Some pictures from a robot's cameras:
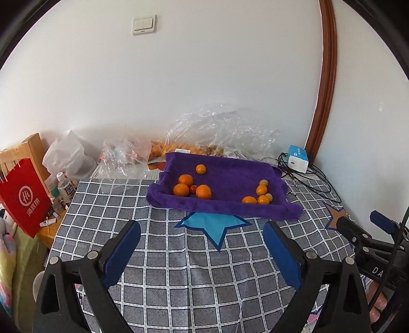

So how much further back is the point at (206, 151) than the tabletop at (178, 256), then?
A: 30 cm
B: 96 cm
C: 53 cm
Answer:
A: 30 cm
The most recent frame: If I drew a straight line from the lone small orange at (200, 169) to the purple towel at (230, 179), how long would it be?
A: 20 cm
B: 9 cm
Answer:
B: 9 cm
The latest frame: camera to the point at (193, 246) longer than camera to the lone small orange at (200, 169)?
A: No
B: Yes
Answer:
A: No
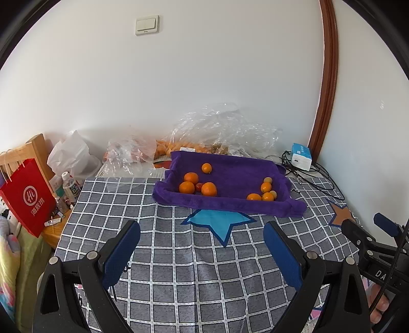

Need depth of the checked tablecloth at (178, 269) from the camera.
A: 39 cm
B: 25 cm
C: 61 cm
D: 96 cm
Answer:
B: 25 cm
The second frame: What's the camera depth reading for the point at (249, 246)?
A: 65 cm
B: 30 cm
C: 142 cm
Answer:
B: 30 cm
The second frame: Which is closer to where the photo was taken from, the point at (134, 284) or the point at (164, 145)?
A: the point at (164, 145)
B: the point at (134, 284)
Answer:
B: the point at (134, 284)
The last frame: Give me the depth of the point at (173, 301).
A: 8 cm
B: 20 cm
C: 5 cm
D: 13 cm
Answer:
B: 20 cm
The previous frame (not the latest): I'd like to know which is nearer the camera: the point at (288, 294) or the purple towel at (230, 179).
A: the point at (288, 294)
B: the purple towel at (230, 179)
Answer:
A: the point at (288, 294)
